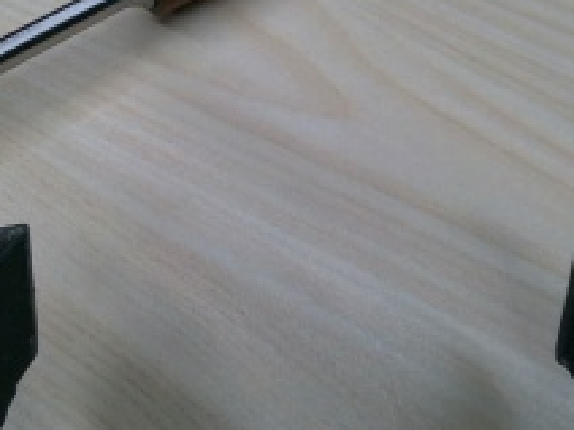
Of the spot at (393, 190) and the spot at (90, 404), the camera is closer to the spot at (90, 404).
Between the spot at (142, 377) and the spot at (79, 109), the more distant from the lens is the spot at (79, 109).
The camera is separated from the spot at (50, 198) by 13 cm.
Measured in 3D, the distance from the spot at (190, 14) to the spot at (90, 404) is 10 cm.
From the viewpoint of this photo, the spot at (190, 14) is 15 cm away.
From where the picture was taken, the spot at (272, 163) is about 13 cm away.
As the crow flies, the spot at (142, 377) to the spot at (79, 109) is 7 cm.
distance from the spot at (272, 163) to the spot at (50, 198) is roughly 5 cm
